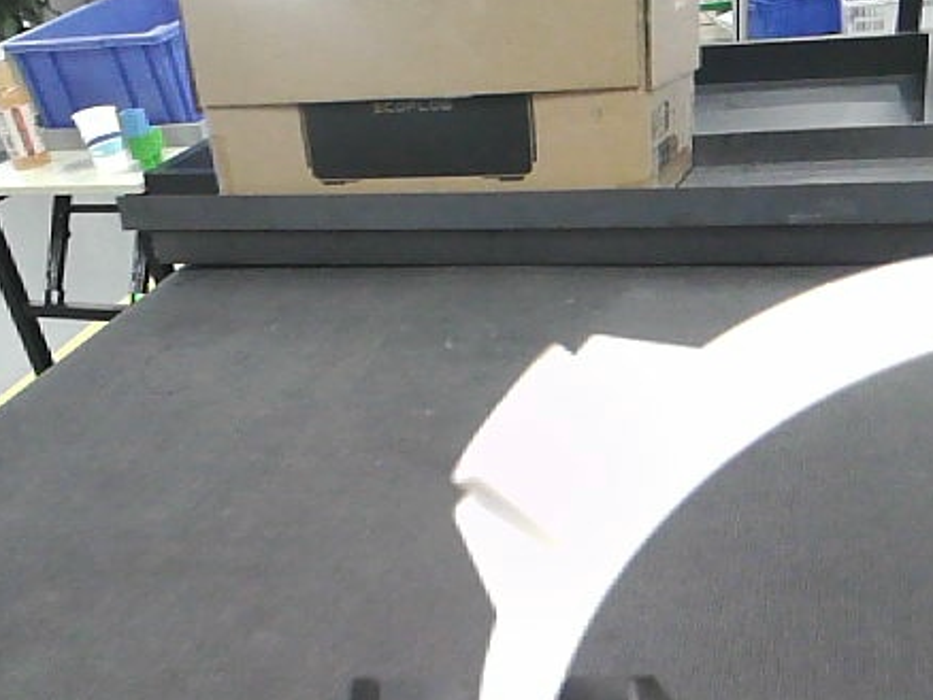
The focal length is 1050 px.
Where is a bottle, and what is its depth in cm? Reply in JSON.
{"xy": [13, 101], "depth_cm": 171.7}
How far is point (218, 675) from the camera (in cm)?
60.0
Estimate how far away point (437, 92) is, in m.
0.997
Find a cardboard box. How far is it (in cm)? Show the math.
Location: (329, 90)
Endpoints: (199, 93), (691, 93)
Size in pixels = 691 − 199 = 492 px
Physical size ≈ 49.5 cm
Depth = focal length × physical size ÷ size in pixels = 1050 × 49.5 ÷ 492 = 105.6 cm
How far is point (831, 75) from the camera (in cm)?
170.1
